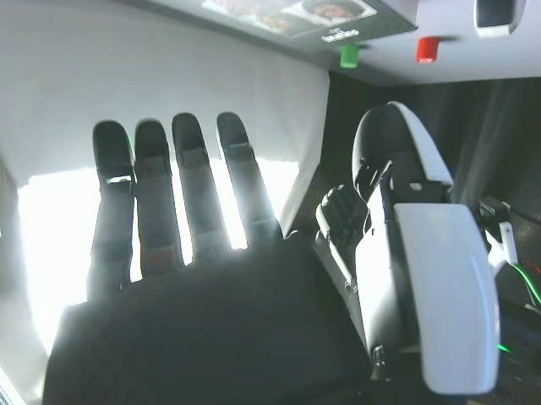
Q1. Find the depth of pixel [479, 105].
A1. About 61.8 cm from the camera.

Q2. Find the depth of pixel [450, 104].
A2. About 66.1 cm from the camera.

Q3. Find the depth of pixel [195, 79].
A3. About 42.5 cm from the camera.

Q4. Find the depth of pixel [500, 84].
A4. About 56.9 cm from the camera.

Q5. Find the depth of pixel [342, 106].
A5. About 67.4 cm from the camera.

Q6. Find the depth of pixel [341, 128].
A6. About 70.1 cm from the camera.

